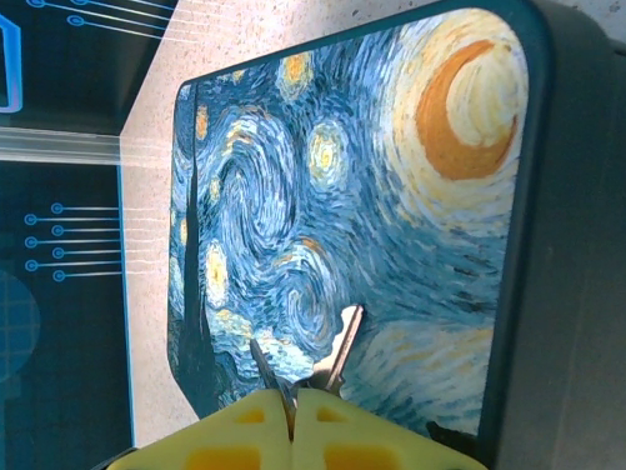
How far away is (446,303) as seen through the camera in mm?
77

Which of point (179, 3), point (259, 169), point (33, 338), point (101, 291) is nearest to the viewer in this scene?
point (259, 169)

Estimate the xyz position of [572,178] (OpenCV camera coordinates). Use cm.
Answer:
(3.6, -0.8, 6.9)

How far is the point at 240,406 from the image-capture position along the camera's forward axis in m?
0.082

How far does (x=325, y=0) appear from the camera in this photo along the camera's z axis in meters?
0.243

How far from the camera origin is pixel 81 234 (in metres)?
0.778

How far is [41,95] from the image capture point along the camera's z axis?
0.649m

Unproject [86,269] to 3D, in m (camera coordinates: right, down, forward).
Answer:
(-0.367, 0.056, 0.771)

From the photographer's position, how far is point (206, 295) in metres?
0.173

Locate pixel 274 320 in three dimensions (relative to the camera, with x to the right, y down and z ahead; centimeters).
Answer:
(-1.0, 2.2, 12.8)

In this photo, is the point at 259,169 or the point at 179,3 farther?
the point at 179,3

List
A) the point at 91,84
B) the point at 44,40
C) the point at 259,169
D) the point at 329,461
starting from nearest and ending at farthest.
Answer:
the point at 329,461, the point at 259,169, the point at 44,40, the point at 91,84

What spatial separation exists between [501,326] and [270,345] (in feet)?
0.242

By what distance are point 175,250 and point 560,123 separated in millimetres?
167

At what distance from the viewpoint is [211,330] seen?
169 mm

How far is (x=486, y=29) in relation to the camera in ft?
0.232

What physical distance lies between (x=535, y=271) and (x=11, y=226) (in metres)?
0.825

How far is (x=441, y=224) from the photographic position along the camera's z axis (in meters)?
0.078

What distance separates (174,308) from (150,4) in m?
0.412

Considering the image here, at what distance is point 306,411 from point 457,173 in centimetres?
4.5

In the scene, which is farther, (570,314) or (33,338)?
(33,338)

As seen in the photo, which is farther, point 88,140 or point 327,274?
point 88,140

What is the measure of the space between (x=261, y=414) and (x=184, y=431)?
13 mm
